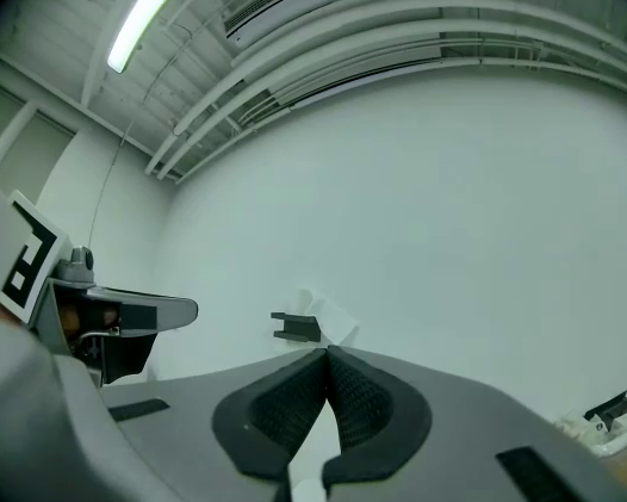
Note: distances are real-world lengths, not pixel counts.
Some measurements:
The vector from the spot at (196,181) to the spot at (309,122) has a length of 1.468m.
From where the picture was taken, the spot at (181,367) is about 1.013m away.
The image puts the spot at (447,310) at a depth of 0.457m.
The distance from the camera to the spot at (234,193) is 1.260m.
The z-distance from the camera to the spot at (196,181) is 1.822m.
